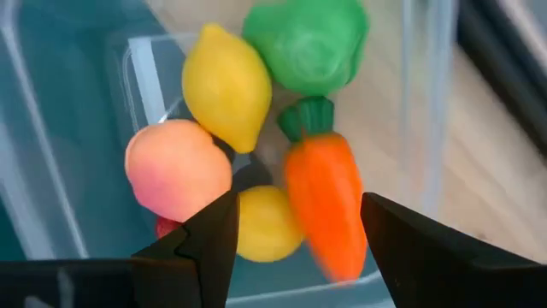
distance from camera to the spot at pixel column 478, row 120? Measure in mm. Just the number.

182

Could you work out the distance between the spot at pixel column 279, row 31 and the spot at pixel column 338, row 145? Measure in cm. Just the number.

6.0

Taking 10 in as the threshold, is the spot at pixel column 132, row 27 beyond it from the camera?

no

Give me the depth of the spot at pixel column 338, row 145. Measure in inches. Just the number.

5.4

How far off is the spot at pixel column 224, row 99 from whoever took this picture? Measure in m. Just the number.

0.123

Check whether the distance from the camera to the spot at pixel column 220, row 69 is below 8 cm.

no

